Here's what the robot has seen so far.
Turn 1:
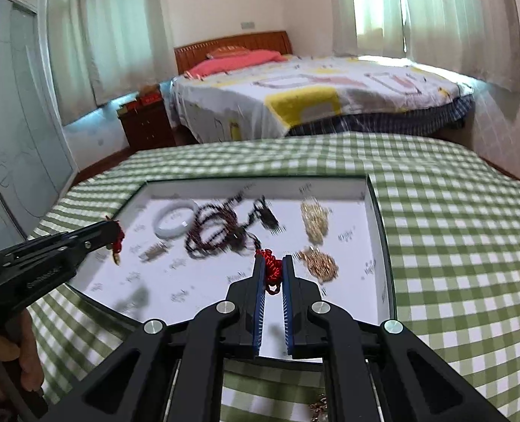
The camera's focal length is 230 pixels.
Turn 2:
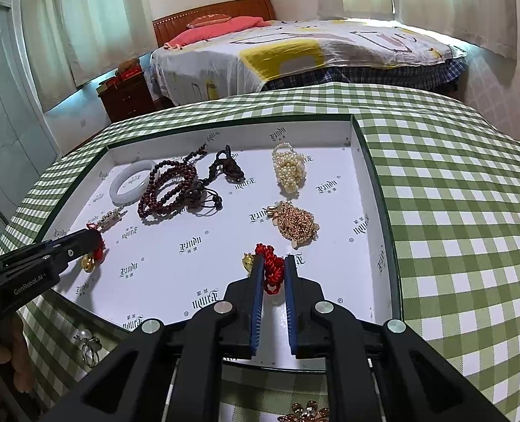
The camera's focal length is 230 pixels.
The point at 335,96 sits 352 mm from the camera.
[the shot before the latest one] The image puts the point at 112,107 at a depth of 1883 mm.
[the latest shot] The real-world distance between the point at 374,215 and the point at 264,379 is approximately 117 mm.
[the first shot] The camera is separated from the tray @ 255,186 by 298 mm.
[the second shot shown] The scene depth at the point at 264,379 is 102 mm.
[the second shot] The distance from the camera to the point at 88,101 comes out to 1692 mm.
